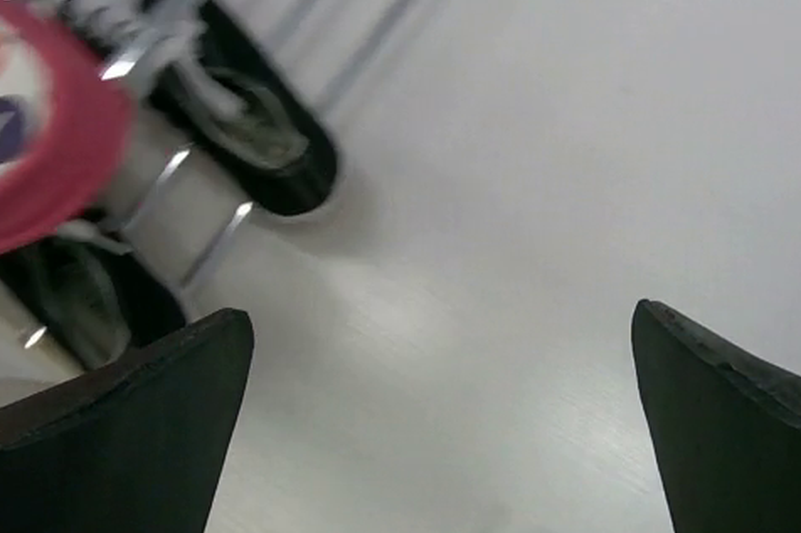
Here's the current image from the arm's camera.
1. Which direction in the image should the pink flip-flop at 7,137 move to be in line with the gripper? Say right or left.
right
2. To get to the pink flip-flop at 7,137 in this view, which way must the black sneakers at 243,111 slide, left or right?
left
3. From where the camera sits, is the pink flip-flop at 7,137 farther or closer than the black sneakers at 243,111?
closer
